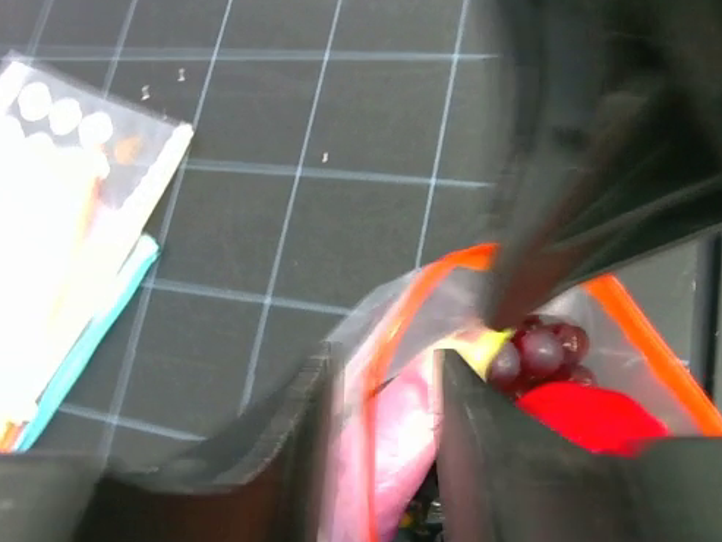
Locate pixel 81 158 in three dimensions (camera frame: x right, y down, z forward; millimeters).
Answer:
(-248, -99, 529)

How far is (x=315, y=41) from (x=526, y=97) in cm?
39.5

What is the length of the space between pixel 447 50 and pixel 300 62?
12.4 cm

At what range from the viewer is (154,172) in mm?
499

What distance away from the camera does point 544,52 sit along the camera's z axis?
10.6cm

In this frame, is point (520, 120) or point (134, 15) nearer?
point (520, 120)

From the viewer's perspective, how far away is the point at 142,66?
543 millimetres

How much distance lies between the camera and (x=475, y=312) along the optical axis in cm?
17.8

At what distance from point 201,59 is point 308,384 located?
1.578ft

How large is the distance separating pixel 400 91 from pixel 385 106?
0.016 m

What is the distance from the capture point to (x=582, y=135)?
10.8cm

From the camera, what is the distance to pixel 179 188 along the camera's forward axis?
49.0cm

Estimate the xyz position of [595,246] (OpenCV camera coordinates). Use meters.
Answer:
(0.063, -0.006, 0.150)

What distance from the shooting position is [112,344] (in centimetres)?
46.9

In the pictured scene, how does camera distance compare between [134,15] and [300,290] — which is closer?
[300,290]

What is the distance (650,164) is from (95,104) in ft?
1.740

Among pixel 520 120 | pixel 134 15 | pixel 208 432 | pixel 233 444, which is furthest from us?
pixel 134 15

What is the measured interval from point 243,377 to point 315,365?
31.4cm

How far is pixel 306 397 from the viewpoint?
0.337 ft

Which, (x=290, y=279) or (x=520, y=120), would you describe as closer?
(x=520, y=120)

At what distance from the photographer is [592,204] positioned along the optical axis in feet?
0.451

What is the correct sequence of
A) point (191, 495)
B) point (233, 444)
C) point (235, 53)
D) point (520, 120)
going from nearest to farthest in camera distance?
point (191, 495) → point (233, 444) → point (520, 120) → point (235, 53)

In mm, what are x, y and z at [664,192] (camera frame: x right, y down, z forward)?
(74, -19, 135)
